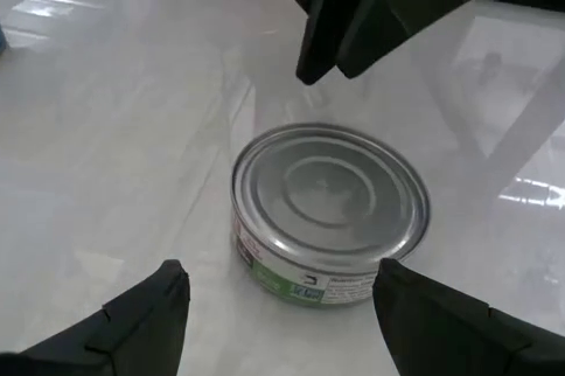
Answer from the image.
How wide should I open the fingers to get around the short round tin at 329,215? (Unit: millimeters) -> 81 mm
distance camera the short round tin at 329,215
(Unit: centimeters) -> 15.4 cm
